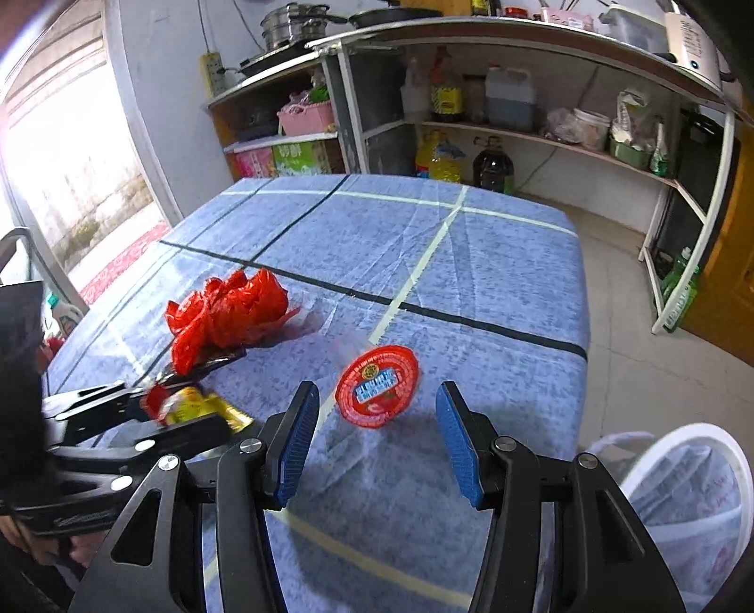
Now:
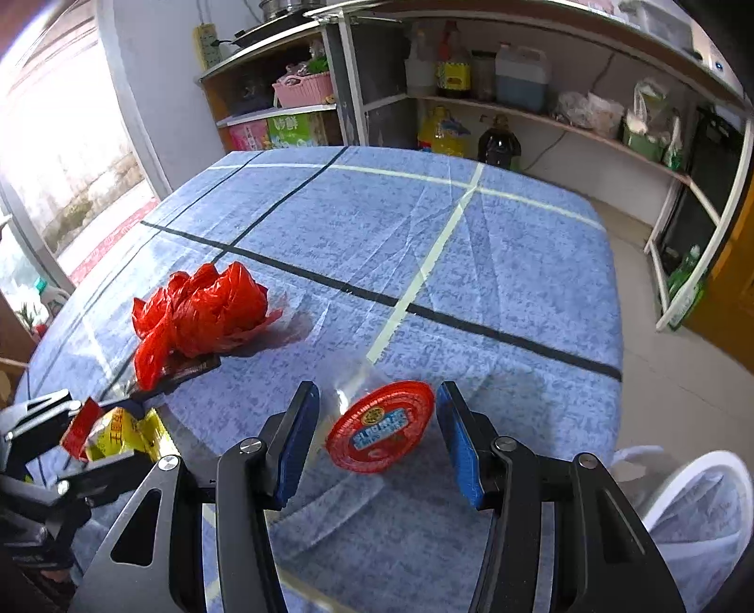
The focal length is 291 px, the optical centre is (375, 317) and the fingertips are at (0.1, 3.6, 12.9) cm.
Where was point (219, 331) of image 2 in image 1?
[250, 322]
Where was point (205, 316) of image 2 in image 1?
[239, 309]
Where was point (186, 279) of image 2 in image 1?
[221, 282]
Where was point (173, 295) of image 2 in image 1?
[209, 295]
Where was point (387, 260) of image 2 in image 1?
[384, 269]
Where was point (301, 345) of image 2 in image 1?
[315, 336]
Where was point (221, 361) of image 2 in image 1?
[247, 352]
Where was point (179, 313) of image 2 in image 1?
[216, 308]
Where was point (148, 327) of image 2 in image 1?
[183, 323]
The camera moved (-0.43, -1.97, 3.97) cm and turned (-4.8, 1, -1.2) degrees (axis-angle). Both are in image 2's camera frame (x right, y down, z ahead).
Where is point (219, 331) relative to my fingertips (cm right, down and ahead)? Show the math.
Same point in image 1: (250, 322)
Lens distortion: large, but it has little effect on this depth
With the camera's turn undone = (250, 322) rotated by (4.8, -1, 1.2) degrees = (244, 295)
Parallax in y = 295 - 331 = -36 px
Pixels from centre = 295 - 317 = -22 px
Depth = (focal length × move down - pixels from centre × move ahead) / parallax = (291 × (-1.97) - (-22) × 3.97) / (-36) = (-573.27 - (-87.34)) / (-36) = -485.93 / (-36) = 13.5 cm
Right of the camera ≈ -8.0 cm
Down from the camera ≈ 0.8 cm
Offset = (right, down, depth) - fingertips = (-8.0, 0.8, 13.5) - (0.1, 3.6, 12.9) = (-8.1, -2.8, 0.6) cm
Between the fingers? no
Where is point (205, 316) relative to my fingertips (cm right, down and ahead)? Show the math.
Same point in image 1: (239, 309)
Lens distortion: large, but it has little effect on this depth
With the camera's turn undone = (239, 309) rotated by (4.8, -1, 1.2) degrees = (232, 281)
Parallax in y = 281 - 316 = -35 px
Pixels from centre = 281 - 317 = -36 px
Depth = (focal length × move down - pixels from centre × move ahead) / parallax = (291 × (-1.97) - (-36) × 3.97) / (-35) = (-573.27 - (-142.92)) / (-35) = -430.35 / (-35) = 12.3 cm
Right of the camera ≈ -8.2 cm
Down from the camera ≈ 0.0 cm
Offset = (right, down, depth) - fingertips = (-8.2, 0.0, 12.3) - (0.1, 3.6, 12.9) = (-8.3, -3.6, -0.6) cm
Between the fingers? no
